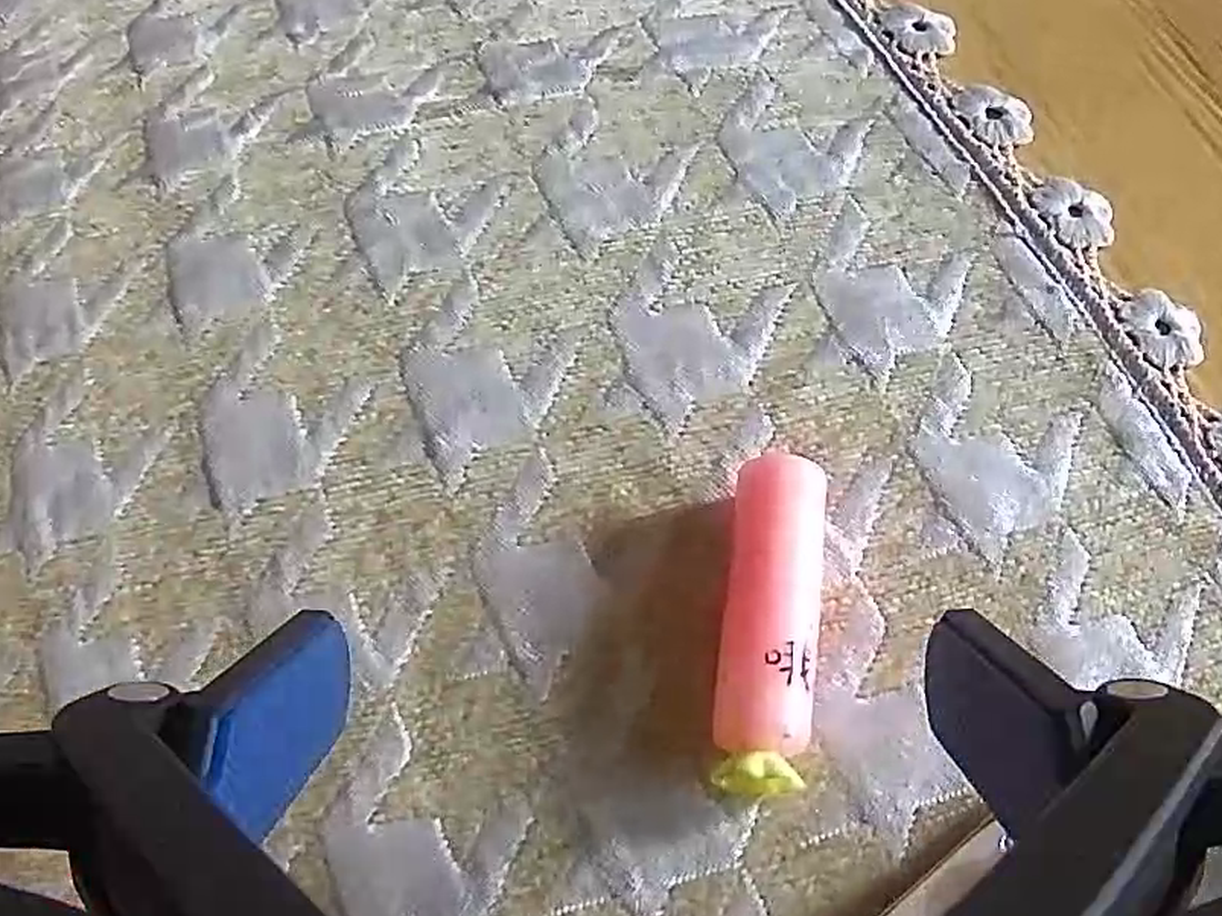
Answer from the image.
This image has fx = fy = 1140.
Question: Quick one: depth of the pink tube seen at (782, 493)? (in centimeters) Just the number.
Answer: 19.6

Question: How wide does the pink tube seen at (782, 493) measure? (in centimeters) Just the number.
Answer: 1.6

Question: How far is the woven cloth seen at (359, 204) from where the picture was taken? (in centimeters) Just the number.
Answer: 25.1

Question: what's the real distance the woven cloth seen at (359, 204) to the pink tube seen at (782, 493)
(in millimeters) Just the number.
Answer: 119

